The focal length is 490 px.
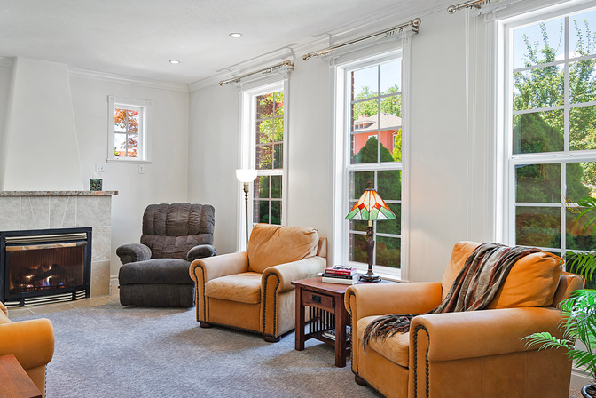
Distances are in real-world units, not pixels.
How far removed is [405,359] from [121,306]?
3.36 m

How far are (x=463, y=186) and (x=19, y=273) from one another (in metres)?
4.43

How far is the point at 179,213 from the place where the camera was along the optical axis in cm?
556

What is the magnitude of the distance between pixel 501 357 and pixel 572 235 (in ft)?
3.90

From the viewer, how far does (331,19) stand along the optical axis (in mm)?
4315

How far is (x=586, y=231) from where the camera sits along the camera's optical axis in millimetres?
3200

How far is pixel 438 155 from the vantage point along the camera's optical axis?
3795 mm

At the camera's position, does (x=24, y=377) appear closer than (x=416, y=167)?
Yes

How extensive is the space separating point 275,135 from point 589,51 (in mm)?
3100

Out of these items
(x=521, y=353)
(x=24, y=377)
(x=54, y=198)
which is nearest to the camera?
(x=24, y=377)

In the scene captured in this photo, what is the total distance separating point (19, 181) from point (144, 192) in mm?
1603

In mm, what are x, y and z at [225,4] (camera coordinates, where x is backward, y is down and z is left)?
(-3867, -1545, 586)

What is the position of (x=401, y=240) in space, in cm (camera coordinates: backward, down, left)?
(-406, 33, -82)

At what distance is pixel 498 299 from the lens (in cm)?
271

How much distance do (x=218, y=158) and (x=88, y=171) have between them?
64.0 inches

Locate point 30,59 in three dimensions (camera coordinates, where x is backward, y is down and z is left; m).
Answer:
(-5.16, -1.56, 2.99)

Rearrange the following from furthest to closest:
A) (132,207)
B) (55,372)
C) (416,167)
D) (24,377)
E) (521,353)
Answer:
(132,207)
(416,167)
(55,372)
(521,353)
(24,377)

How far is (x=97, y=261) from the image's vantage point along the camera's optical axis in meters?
5.46

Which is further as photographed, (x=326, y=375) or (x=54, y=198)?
(x=54, y=198)

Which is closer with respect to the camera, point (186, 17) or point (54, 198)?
point (186, 17)

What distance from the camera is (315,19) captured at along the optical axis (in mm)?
4287

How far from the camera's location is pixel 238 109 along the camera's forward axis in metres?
5.81

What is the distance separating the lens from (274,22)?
434cm
